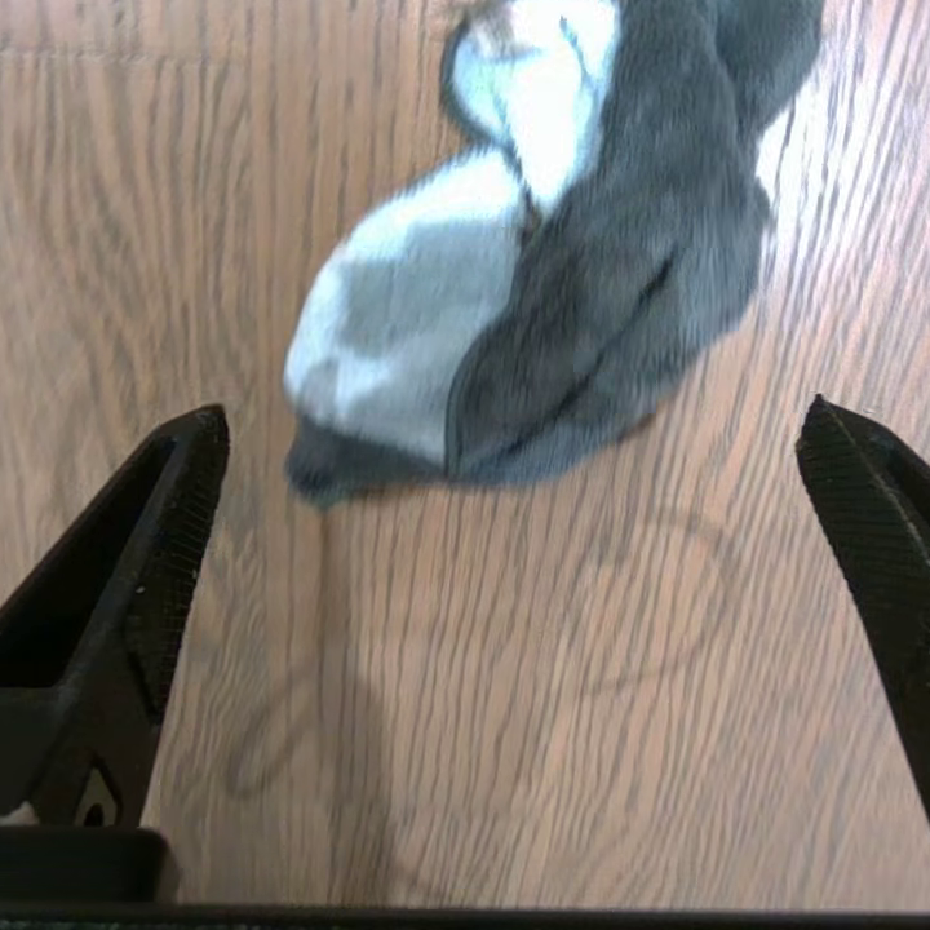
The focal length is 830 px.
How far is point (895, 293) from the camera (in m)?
0.275
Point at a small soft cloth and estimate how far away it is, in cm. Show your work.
Pixel: (497, 340)
Edge pixels: (386, 204), (748, 298)
Span in the image = sqrt((748 - 386)**2 + (298 - 204)**2) = 374 px
True span ~ 10.8 cm
Distance from the camera = focal length * true span / span in the image = 830 * 10.8 / 374 = 24.0 cm
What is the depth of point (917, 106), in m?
0.253
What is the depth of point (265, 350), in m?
0.290
